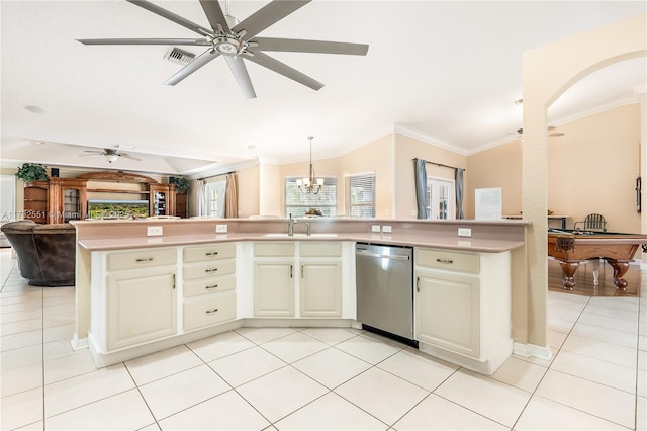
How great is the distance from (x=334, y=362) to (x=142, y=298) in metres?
1.56

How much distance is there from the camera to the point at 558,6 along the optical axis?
8.49ft

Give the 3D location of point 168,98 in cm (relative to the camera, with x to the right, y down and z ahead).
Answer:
(-219, -165, 405)

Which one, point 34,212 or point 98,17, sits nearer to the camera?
point 98,17

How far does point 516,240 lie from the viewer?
2383mm

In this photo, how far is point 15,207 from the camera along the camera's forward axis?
25.8ft

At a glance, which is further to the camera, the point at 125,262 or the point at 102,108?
the point at 102,108

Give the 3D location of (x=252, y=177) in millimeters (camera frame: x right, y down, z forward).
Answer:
(-1890, -1006, 7617)

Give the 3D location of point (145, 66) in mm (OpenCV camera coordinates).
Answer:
(-2031, -1698, 3270)

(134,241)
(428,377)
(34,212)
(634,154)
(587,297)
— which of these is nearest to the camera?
(428,377)

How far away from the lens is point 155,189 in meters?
9.95

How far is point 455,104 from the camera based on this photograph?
492 cm

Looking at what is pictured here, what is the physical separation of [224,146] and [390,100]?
3.68 metres

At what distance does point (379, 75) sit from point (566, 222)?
6280mm

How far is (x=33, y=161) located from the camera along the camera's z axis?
7.80 meters

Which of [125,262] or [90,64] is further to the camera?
[90,64]

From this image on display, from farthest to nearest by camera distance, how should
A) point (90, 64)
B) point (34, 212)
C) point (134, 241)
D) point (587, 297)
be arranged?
1. point (34, 212)
2. point (587, 297)
3. point (90, 64)
4. point (134, 241)

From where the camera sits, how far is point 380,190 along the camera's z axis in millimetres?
5844

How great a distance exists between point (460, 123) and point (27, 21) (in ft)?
21.2

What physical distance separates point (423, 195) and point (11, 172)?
10.9m

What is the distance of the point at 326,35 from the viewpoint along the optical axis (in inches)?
113

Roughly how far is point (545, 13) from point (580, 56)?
90 cm

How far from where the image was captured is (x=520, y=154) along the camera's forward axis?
24.8 feet
